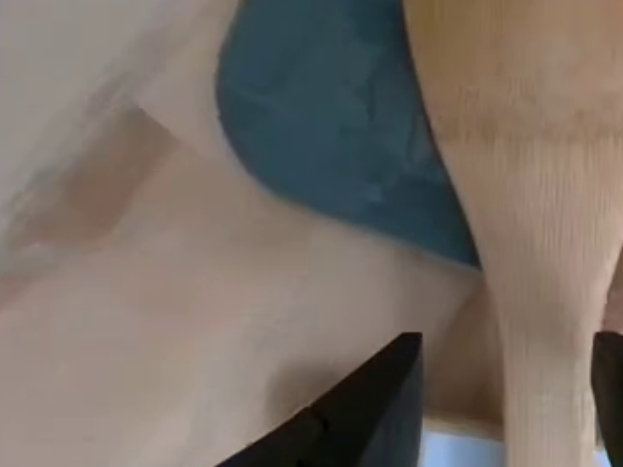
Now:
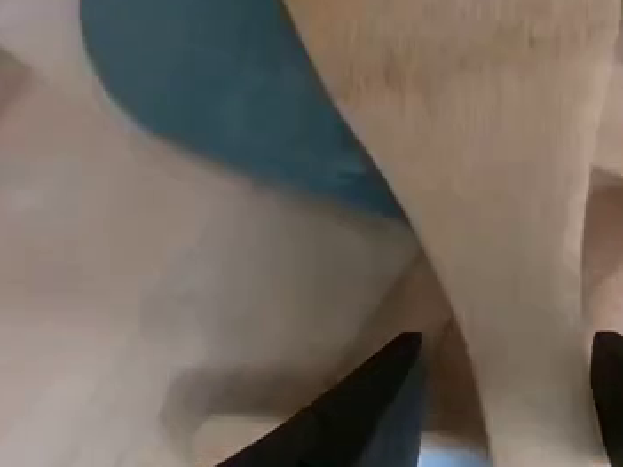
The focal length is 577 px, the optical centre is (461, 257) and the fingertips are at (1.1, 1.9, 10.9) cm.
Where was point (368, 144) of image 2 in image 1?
[456, 182]
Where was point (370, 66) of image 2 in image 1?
[472, 123]
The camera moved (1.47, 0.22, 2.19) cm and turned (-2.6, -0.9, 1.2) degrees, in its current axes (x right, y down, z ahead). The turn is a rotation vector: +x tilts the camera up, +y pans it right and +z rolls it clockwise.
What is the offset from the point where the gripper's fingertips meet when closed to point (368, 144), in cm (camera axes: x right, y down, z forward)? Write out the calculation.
In image 1: (456, 182)
Lens distortion: small
With the camera's turn undone = (456, 182) rotated by (2.6, 0.9, -1.2) degrees = (463, 155)
Disparity in x = 463 − 368 = 95 px
Pixels from centre = 463 − 461 = 2 px
Depth = (focal length × move right − pixels from centre × move ahead) ÷ disparity = (577 × 1.47 − 2 × 2.19) ÷ 95 = (848.19 − 4.38) ÷ 95 = 843.81 ÷ 95 = 8.9 cm
Right of the camera = (x − centre x) × depth ÷ focal length = (368 − 461) × 8.9 ÷ 577 = -1.4 cm
Down from the camera = (y − centre y) × depth ÷ focal length = (144 − 257) × 8.9 ÷ 577 = -1.7 cm
From the fingertips = (right, down, depth) − fingertips = (-1.4, -1.7, 8.9) − (1.1, 1.9, 10.9) = (-2.5, -3.6, -2.0) cm
Would the fingertips close on that exact spot? no
